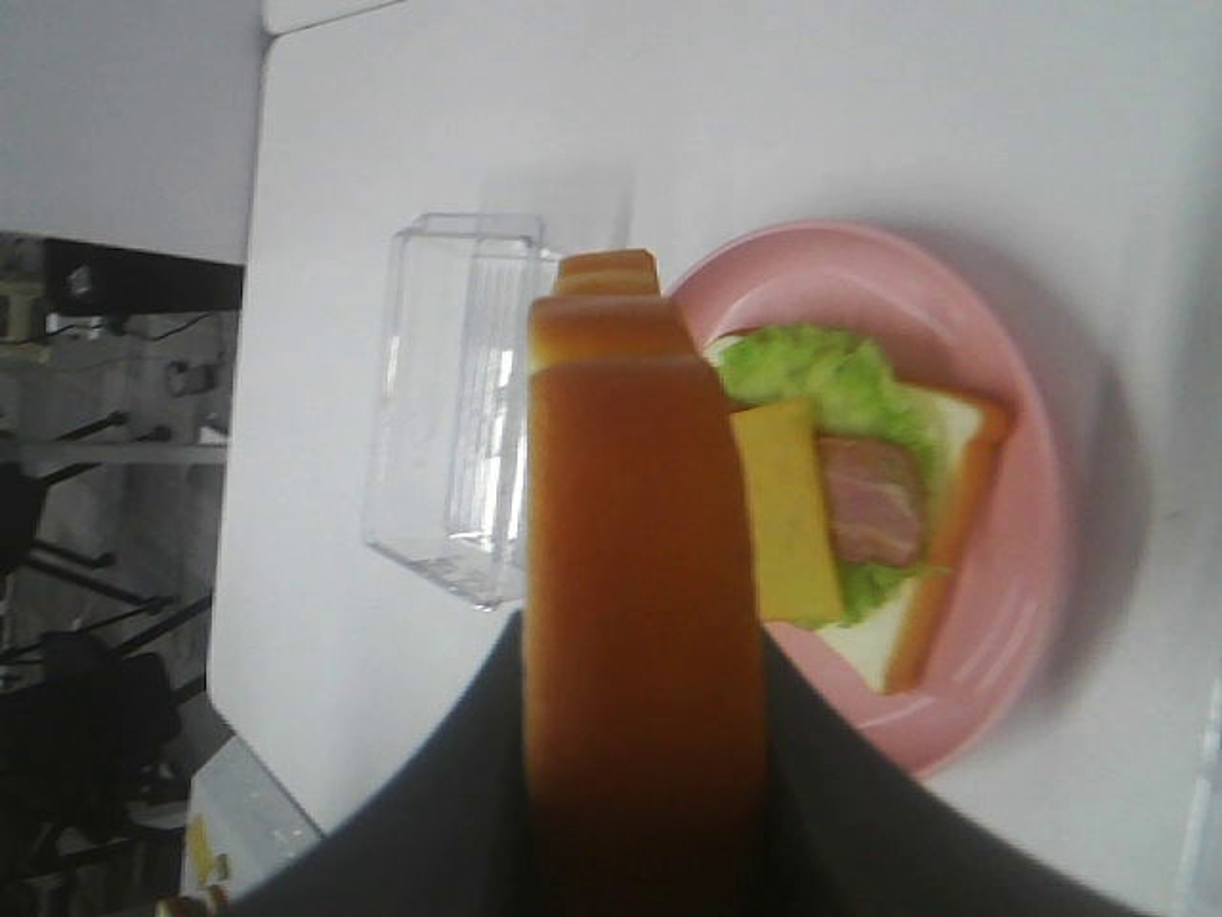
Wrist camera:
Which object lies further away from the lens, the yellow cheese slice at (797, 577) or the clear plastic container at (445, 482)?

The clear plastic container

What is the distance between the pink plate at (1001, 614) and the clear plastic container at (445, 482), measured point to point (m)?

0.343 metres

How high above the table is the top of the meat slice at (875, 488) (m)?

0.035 metres

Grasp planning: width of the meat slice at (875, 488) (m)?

0.033 metres

